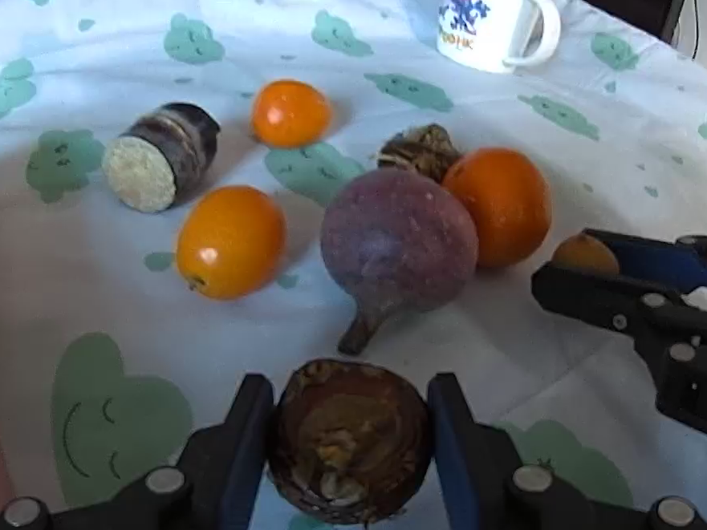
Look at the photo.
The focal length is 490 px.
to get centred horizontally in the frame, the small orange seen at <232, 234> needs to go right.
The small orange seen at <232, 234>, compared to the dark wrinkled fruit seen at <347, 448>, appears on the left side in the image.
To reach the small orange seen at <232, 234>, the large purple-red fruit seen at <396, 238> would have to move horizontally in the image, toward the left.
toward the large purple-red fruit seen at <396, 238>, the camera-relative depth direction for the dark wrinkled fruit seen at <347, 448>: farther
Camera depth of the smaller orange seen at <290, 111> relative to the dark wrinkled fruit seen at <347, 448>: farther.
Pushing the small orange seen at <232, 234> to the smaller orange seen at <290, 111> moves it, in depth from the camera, farther
